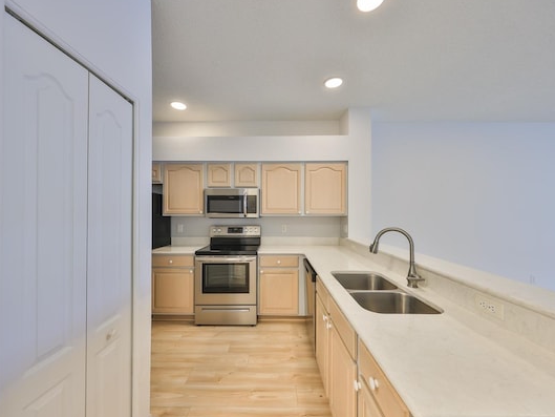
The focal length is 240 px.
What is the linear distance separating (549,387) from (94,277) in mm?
1655

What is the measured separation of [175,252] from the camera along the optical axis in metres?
3.00

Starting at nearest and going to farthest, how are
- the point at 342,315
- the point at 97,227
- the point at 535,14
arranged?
the point at 97,227 < the point at 342,315 < the point at 535,14

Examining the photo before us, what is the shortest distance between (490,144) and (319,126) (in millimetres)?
2602

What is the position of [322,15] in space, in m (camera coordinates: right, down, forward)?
(0.30, -1.32, 1.68)

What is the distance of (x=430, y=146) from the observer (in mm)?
3732

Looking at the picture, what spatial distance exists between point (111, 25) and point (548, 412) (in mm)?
2103

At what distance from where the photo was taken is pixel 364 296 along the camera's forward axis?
1603mm

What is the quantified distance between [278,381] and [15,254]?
1925 millimetres

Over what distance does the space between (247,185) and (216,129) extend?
1.02 m

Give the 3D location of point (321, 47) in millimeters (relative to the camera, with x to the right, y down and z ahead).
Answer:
(355, -1312, 2007)

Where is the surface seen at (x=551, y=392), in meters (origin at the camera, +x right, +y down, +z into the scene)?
(0.77, 0.51, 0.70)

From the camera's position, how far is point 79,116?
0.99m

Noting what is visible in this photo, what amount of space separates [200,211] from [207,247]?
50 centimetres

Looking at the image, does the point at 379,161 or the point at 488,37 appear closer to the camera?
the point at 488,37

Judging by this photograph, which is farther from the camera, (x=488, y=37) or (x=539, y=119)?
(x=539, y=119)

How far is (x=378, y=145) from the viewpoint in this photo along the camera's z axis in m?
3.74

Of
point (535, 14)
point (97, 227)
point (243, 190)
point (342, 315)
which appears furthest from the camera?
point (243, 190)

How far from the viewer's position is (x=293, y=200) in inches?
130

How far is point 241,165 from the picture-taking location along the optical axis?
3.28 m

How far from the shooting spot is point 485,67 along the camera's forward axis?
2.34 meters

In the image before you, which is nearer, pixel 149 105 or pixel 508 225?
pixel 149 105

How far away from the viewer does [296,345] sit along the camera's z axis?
2514 mm
